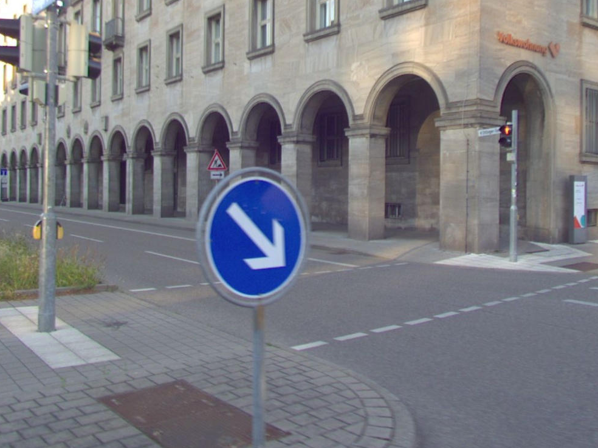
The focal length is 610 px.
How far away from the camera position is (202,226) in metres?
24.5

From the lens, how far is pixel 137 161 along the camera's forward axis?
107 feet

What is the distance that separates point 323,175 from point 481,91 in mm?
10789

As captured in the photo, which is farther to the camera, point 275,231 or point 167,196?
point 167,196

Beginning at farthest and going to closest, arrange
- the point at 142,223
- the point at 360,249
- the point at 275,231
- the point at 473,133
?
the point at 142,223, the point at 275,231, the point at 360,249, the point at 473,133

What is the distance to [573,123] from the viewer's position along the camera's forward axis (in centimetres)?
1787

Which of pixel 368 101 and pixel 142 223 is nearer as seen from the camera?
pixel 368 101

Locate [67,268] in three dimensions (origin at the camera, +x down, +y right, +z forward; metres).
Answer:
(0.63, -3.38, 8.82)

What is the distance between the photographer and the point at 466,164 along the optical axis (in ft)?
50.8

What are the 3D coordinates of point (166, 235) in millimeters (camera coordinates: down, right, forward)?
(367, -4688, 21405)

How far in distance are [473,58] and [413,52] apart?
6.59 feet

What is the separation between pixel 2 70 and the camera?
188 ft

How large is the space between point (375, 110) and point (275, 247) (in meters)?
5.02

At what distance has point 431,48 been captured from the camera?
16.2m

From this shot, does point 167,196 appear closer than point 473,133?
No

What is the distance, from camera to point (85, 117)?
3841 cm

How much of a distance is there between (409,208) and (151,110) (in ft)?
50.4

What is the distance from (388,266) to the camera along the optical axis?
1350 centimetres

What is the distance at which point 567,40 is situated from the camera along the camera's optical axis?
17586 mm

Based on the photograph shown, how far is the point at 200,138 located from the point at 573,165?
50.4 ft

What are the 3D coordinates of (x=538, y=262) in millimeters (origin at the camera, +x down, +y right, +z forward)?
(843, 5468, 14074)

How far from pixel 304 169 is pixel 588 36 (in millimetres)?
9815

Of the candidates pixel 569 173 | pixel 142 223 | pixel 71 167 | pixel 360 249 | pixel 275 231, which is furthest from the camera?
pixel 71 167
